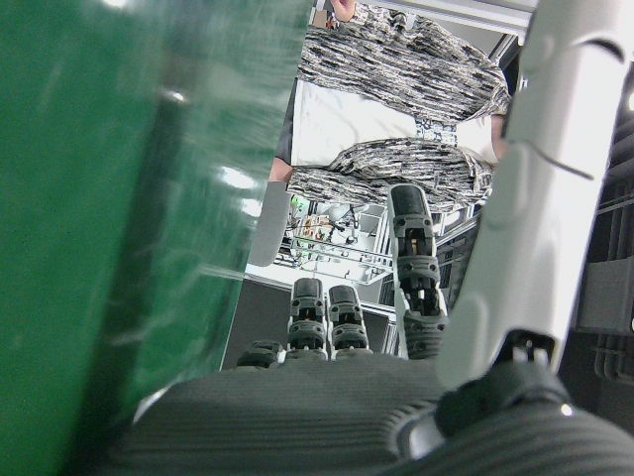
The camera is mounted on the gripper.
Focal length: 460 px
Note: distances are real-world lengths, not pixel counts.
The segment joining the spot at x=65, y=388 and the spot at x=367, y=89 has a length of 127.6 cm.
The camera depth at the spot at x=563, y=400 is 8.0 cm.
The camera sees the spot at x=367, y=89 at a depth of 126.8 cm.
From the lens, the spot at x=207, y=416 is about 10.0 cm away.
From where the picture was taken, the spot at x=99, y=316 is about 9.3 cm away.
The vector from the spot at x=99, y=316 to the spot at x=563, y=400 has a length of 8.9 cm.
